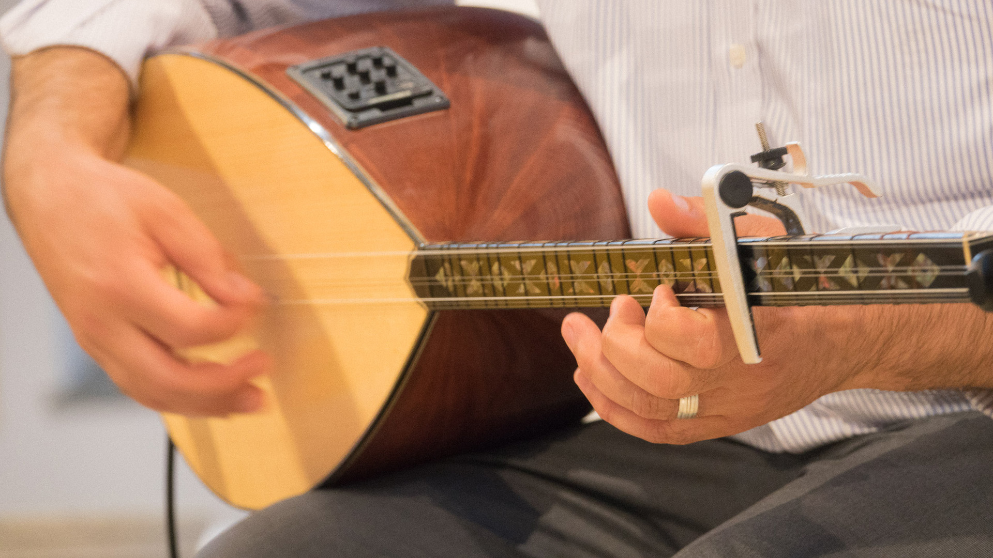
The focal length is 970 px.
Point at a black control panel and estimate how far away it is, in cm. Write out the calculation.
Pixel: (370, 87)
Endpoints: (286, 71), (447, 98)
Apparent size = √((447 - 286)² + (98 - 71)²) = 163 px
Real size ≈ 6.6 cm
Distance from the camera = focal length × real size / apparent size = 970 × 6.6 / 163 = 39.3 cm
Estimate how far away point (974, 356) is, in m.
0.293
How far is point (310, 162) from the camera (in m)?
0.377
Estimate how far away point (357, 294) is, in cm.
36.9
